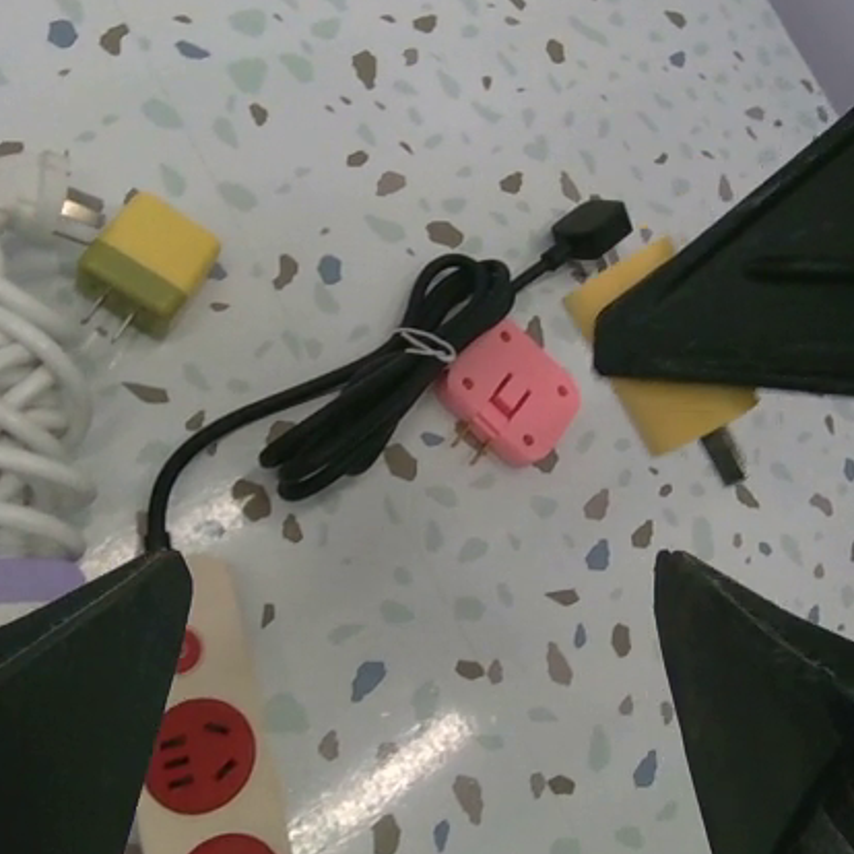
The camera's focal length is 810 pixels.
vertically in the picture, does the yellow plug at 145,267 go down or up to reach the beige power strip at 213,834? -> down
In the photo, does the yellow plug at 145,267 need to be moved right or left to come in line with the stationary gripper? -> right
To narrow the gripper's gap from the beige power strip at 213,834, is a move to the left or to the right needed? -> left
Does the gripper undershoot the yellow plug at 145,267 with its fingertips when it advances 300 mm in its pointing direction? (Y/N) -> N
